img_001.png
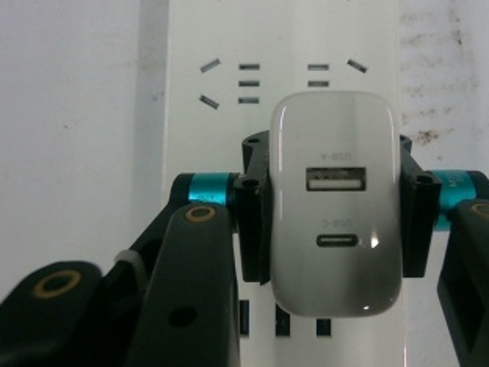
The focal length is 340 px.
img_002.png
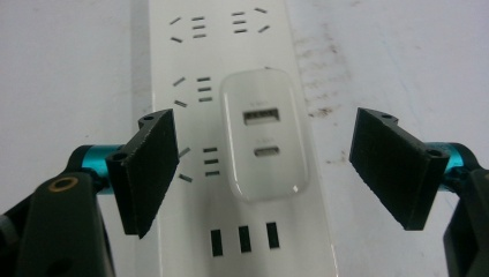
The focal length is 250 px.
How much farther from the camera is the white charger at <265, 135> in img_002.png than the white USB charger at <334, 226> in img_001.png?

0.048 meters.

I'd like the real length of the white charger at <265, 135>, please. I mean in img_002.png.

About 0.073 meters.

